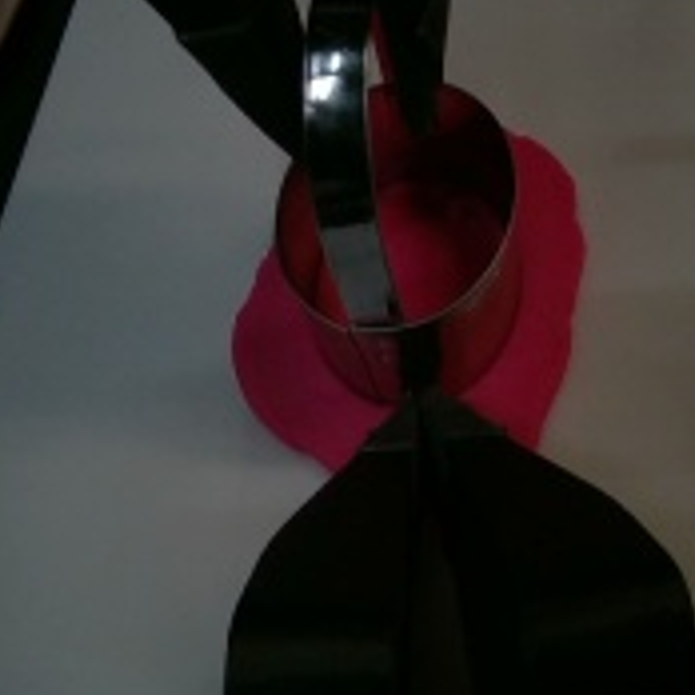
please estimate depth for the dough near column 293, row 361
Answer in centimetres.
The dough near column 293, row 361 sits about 16.0 centimetres away.
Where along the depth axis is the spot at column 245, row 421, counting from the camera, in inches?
Maybe 6.6 inches.
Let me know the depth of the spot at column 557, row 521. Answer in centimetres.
About 8.5 centimetres.
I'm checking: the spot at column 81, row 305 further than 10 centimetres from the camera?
Yes.
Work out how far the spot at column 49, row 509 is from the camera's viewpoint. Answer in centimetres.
17.4 centimetres from the camera.
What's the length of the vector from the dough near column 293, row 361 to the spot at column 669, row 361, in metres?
Around 0.092 metres.
